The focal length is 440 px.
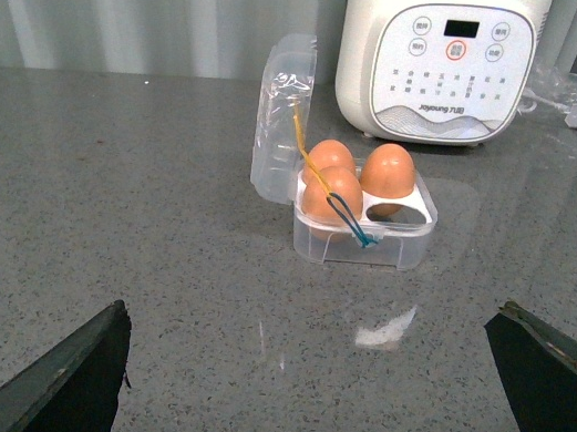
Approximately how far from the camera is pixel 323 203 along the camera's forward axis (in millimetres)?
299

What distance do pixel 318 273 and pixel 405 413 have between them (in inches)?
4.45

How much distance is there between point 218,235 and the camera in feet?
1.110

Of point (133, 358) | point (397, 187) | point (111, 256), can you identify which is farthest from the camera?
point (397, 187)

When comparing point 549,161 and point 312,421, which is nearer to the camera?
point 312,421

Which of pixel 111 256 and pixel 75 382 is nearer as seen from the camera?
pixel 75 382

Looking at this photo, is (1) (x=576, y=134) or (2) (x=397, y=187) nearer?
(2) (x=397, y=187)

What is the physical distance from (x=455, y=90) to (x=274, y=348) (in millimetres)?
339

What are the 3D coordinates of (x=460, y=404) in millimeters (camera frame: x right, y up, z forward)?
(88, -97, 226)

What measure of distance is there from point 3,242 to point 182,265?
0.137 m

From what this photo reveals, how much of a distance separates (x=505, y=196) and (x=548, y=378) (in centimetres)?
38.6

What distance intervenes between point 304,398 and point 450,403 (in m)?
0.075

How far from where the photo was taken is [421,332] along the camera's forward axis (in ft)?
0.878

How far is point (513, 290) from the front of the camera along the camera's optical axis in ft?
1.015

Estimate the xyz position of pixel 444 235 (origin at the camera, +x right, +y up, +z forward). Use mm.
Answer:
(127, -16, 363)

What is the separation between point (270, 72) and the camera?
9.85 inches

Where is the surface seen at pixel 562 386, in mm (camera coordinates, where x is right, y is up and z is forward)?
(49, -31, 80)

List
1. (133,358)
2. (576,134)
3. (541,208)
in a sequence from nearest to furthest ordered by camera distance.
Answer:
(133,358), (541,208), (576,134)

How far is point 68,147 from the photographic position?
461 millimetres

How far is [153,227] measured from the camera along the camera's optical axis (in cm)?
34.2

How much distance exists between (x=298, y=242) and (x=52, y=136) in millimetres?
335

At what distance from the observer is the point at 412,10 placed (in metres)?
0.425

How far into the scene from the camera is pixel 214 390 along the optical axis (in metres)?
0.222
